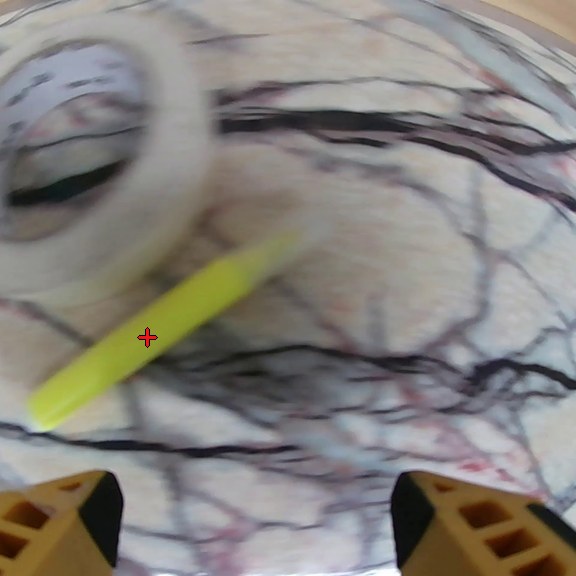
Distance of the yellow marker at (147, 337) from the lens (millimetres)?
approx. 131 mm

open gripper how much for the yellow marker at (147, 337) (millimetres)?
approx. 16 mm

